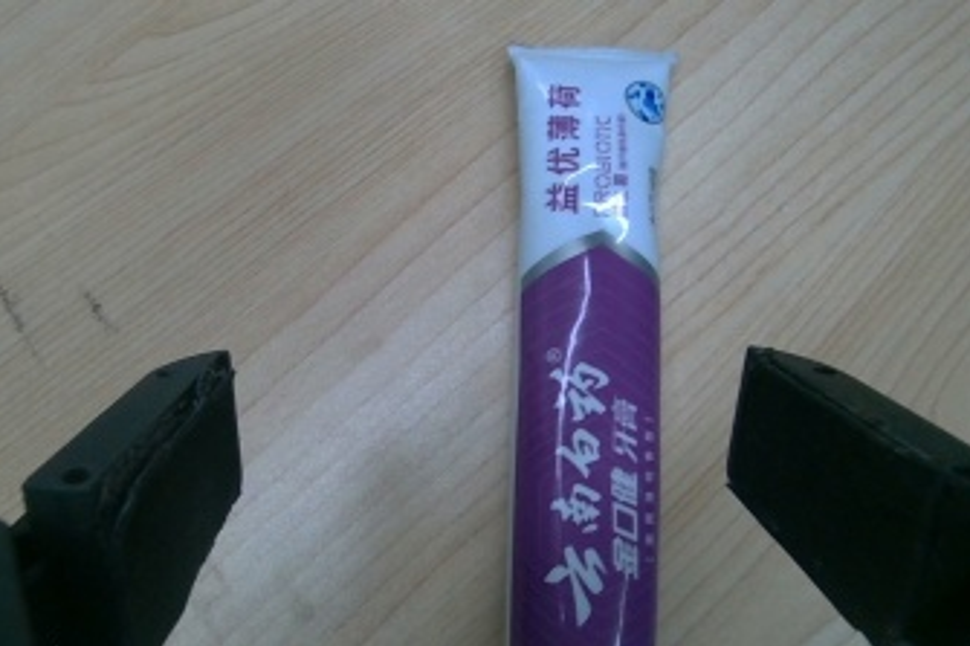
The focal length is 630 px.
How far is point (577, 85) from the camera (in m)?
0.166
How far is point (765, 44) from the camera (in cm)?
17.8
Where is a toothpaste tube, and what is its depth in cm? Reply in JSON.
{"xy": [592, 91], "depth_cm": 16.5}
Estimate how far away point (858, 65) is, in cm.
17.4
